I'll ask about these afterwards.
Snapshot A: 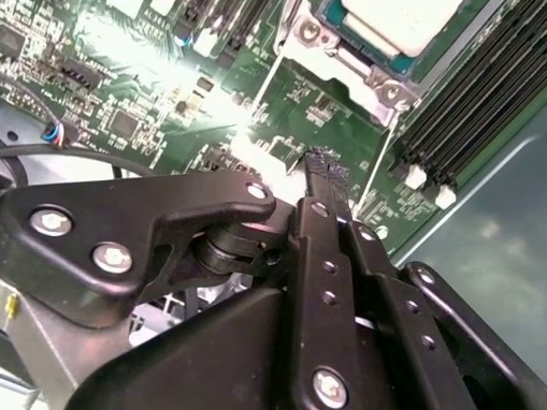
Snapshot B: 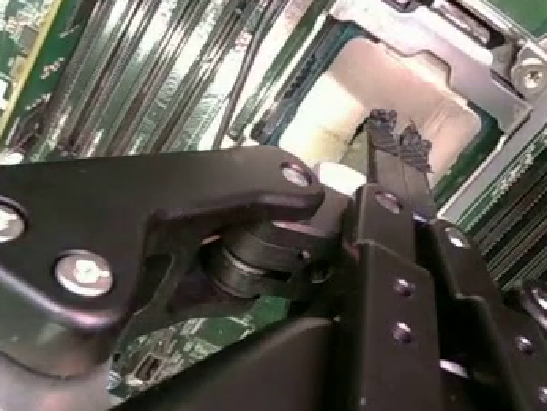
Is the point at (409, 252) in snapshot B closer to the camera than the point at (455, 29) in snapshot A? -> yep
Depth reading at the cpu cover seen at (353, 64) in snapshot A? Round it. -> 19 centimetres
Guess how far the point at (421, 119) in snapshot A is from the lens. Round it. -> 20 centimetres
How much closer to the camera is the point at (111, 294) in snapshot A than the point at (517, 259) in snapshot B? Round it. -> 12 centimetres
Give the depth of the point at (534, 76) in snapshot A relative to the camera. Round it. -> 19 centimetres
